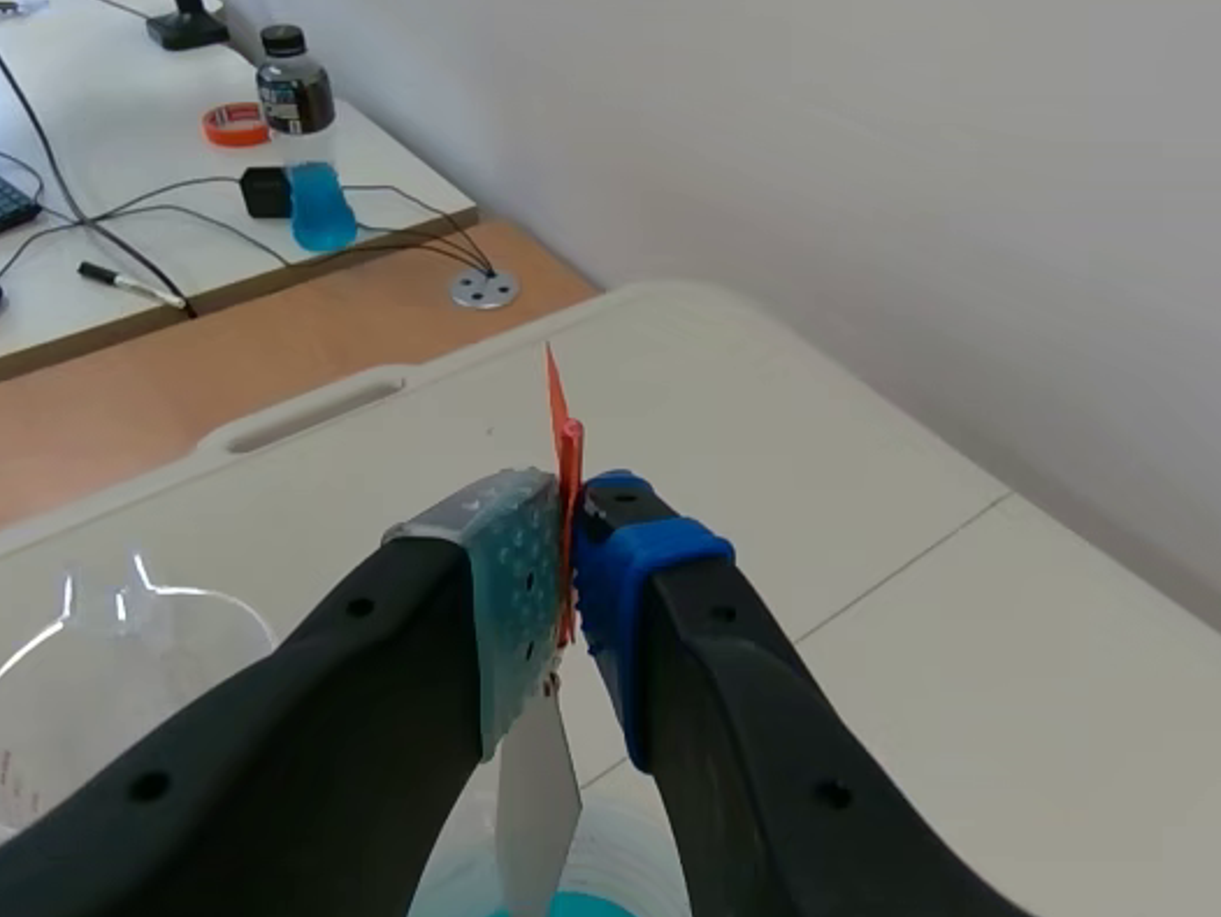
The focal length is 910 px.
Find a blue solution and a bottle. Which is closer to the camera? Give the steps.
Blue solution: at (326, 226), depth: about 98.8 cm
Bottle: at (295, 87), depth: about 86.3 cm
Compare the depths: 86.3 < 98.8
Closer to the camera: bottle
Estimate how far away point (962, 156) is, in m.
0.579
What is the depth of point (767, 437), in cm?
50.4
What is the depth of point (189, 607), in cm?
31.4
